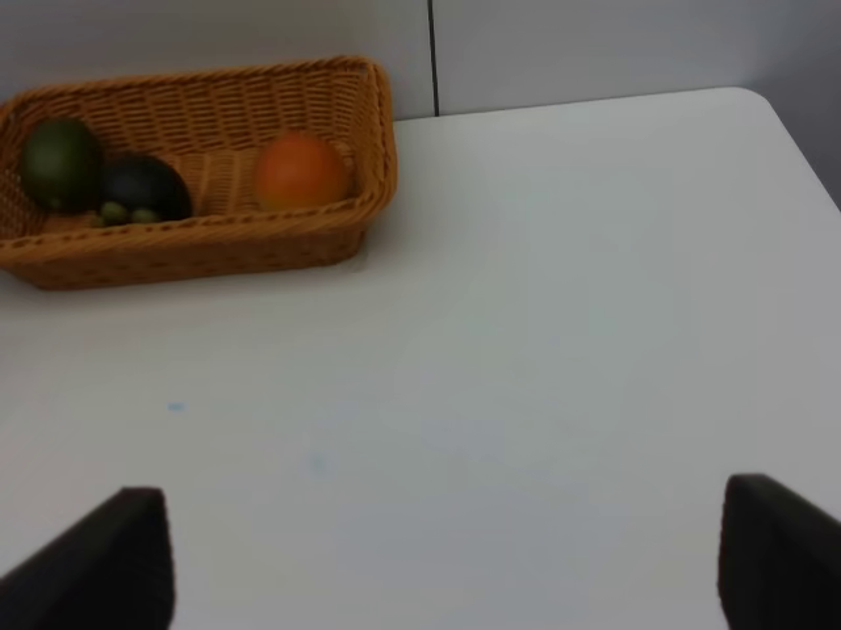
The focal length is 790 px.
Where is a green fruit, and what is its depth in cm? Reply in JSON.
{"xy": [62, 154], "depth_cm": 56.5}
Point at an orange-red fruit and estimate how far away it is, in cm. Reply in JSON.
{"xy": [302, 173], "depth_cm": 54.1}
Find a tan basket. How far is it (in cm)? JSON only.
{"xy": [205, 121], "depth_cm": 62.9}
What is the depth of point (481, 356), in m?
0.488
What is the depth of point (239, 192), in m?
0.600
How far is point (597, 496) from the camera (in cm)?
41.4
